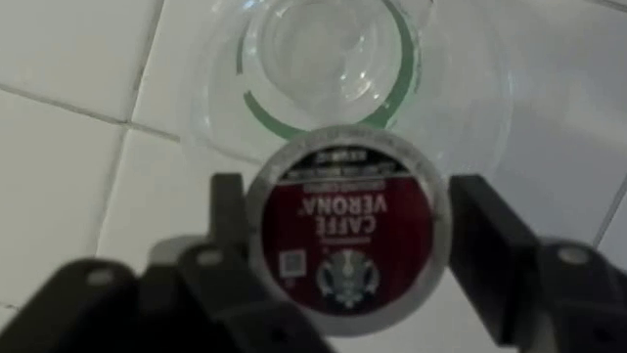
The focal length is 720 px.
is the spot at pixel (48, 172) nearer to camera compared to the spot at pixel (403, 156)
Reply YES or NO. -> NO
Measure the straight-line distance from the cup at pixel (330, 43) to the coffee pod at pixel (346, 230). I need it in cm. Number only. -> 15.7
Estimate the distance between the camera and the coffee pod at pixel (346, 230). I need it in cm. Number only. -> 17.6
What's the camera depth reading for the cup at pixel (330, 43) (cm)? Number only. -> 31.5
What distance separates the spot at pixel (80, 37) from the camera (cm)? Number only. -> 30.8
